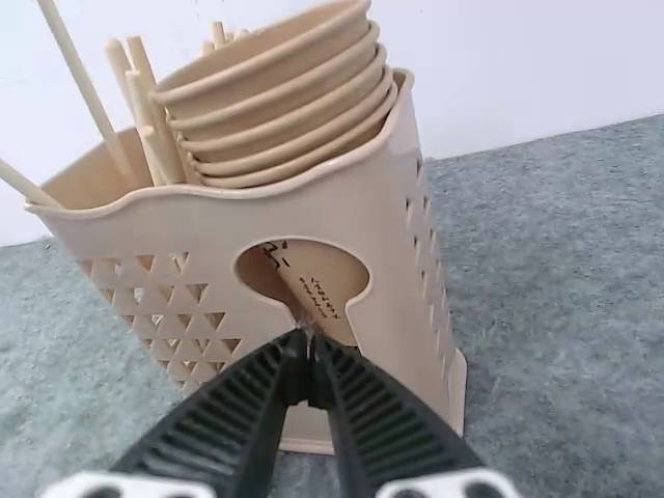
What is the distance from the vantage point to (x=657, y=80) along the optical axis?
38.3 centimetres

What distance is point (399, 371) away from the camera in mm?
186

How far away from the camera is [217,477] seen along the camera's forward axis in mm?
78

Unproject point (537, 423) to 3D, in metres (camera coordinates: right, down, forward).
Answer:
(0.091, 0.077, 0.205)

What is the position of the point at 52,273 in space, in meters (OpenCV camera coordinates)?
(-0.283, 0.029, 0.487)

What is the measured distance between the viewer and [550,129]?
42.4 cm

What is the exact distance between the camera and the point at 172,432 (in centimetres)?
8.7

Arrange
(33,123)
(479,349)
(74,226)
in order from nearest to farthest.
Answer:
(74,226) < (479,349) < (33,123)

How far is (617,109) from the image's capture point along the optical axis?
15.88 inches

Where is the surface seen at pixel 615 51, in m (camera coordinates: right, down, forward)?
(0.229, -0.154, 0.375)

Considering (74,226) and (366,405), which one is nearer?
(366,405)

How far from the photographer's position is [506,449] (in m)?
0.201

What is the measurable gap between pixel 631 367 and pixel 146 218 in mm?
211

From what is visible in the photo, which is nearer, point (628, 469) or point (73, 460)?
point (628, 469)

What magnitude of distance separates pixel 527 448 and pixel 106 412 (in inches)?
9.68

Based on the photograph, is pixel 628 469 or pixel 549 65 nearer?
pixel 628 469

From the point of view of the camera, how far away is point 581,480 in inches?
7.21

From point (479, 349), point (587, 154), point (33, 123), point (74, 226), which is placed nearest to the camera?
point (74, 226)

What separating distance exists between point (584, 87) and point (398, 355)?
1.098 feet

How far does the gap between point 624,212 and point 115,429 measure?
334 mm

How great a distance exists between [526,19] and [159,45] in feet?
1.044

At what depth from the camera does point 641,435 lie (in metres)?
0.188

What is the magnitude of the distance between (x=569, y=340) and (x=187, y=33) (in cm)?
39.2
